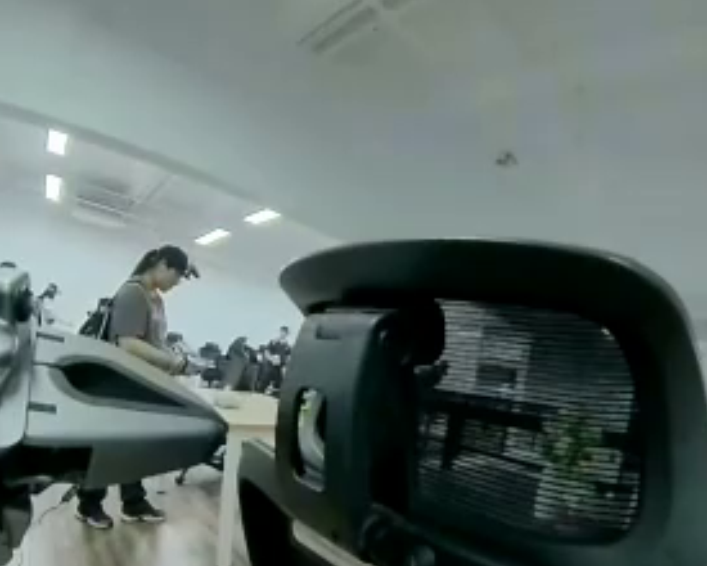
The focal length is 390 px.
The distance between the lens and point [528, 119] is 3.0 m.
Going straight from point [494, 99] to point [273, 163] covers 1.7 m.
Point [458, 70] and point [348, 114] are 0.9 m apart.
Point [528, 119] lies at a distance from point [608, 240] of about 1.8 m.
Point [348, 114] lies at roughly 3.2 m from the camera.
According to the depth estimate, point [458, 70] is 2.8 m from the camera.
